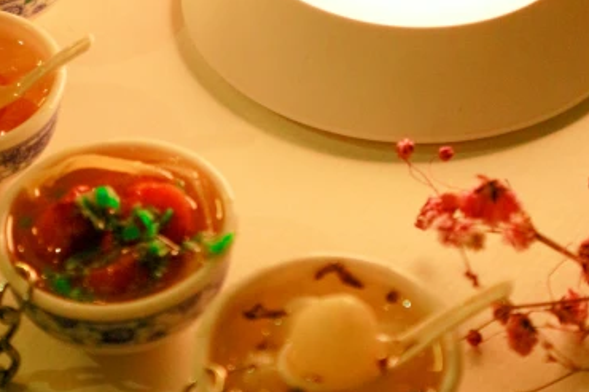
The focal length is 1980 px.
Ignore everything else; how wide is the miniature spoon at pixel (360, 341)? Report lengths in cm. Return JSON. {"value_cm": 1.0}
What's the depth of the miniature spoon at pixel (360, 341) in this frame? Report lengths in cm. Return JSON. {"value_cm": 22.0}
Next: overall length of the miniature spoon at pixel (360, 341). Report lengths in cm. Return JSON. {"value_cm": 2.7}
